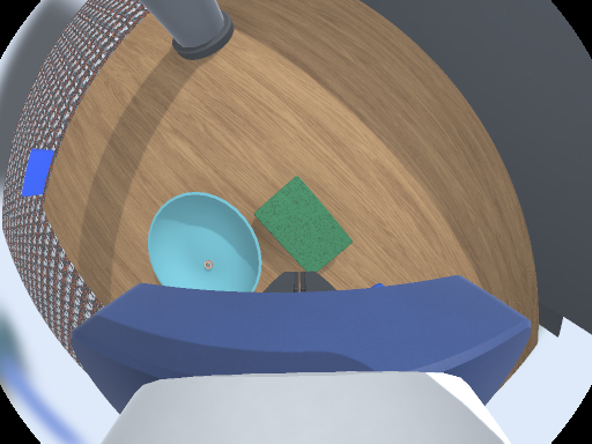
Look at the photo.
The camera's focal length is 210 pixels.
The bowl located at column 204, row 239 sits 0.245 meters from the camera.
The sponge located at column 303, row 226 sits 0.219 meters from the camera.
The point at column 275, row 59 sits 0.211 meters from the camera.
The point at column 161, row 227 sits 0.221 meters from the camera.
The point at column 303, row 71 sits 0.215 meters from the camera.
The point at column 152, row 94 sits 0.212 meters from the camera.
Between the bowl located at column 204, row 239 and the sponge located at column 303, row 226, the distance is 0.127 meters.
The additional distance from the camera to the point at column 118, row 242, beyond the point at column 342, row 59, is 0.036 meters.
